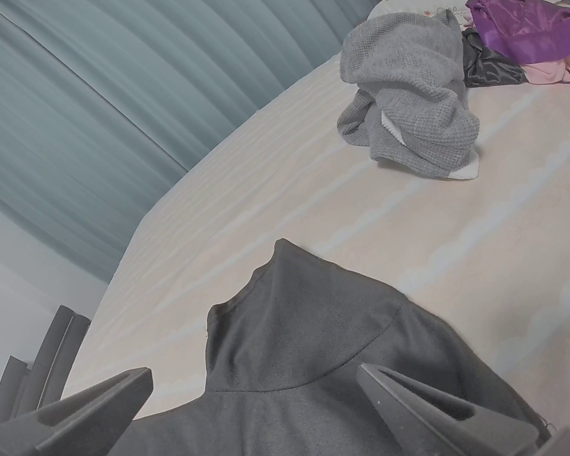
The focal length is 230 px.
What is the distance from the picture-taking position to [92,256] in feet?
5.38

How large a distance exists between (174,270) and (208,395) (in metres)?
0.28

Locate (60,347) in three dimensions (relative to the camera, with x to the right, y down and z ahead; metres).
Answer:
(-1.894, 0.971, 1.158)

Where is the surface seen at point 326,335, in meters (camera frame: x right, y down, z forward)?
(0.030, 0.073, 0.145)

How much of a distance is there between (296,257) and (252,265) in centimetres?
7.8

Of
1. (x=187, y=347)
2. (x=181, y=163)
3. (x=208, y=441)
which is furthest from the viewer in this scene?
(x=181, y=163)

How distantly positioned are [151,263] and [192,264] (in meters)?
0.25

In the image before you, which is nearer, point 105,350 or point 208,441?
point 208,441

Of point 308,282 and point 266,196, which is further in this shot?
point 266,196

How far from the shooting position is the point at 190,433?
0.466 ft

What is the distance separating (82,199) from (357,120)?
1.91m

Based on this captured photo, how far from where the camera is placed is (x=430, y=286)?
13.9cm

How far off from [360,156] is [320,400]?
26.5 cm

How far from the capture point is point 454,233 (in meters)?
0.15

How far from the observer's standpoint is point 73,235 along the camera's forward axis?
4.820 feet

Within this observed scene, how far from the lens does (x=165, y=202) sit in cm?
96.9

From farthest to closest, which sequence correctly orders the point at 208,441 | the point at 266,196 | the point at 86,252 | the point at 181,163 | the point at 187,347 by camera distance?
the point at 86,252 → the point at 181,163 → the point at 266,196 → the point at 187,347 → the point at 208,441

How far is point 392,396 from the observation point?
0.06 meters

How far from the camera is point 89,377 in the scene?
34.8cm

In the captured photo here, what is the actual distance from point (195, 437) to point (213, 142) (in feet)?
4.58

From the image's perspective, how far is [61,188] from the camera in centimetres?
120.7

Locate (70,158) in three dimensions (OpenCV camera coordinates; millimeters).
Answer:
(-1441, -543, 1117)

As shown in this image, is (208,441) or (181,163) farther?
(181,163)
